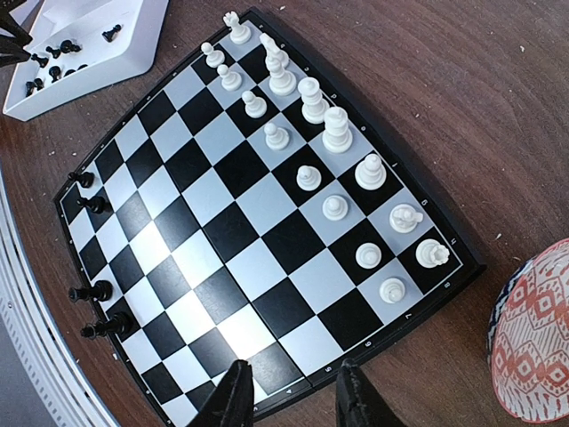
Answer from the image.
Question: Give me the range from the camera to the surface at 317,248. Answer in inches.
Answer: 7.5

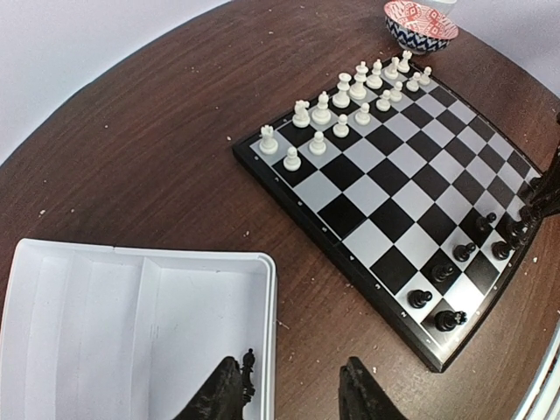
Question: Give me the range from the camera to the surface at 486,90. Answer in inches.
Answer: 13.8

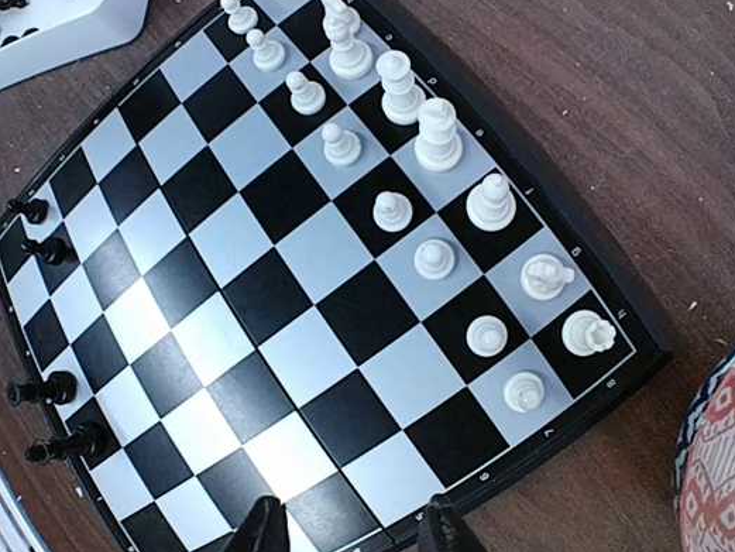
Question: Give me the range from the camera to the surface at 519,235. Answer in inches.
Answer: 7.3

